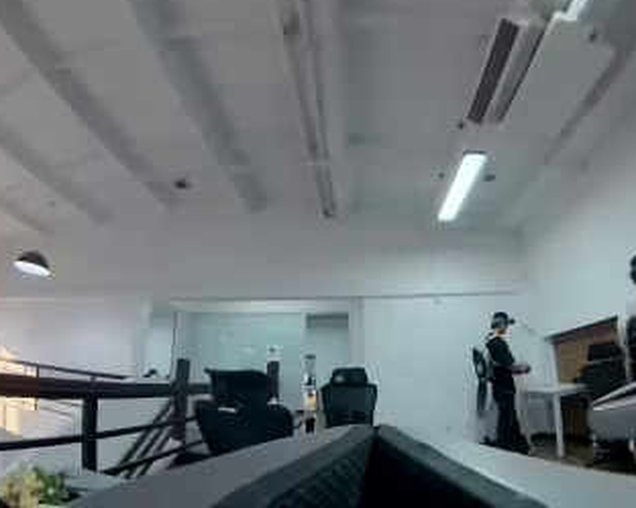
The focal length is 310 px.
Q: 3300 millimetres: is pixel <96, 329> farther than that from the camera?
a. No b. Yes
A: b
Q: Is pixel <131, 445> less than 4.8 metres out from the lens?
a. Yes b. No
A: a
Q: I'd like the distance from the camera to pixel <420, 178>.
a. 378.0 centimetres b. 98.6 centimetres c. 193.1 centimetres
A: a
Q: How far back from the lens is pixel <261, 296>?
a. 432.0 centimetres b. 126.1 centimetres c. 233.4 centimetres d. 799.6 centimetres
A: a
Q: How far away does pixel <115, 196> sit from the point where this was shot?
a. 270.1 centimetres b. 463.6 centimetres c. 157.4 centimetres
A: b
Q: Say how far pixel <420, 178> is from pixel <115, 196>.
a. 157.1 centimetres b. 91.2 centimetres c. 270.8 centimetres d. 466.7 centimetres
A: d
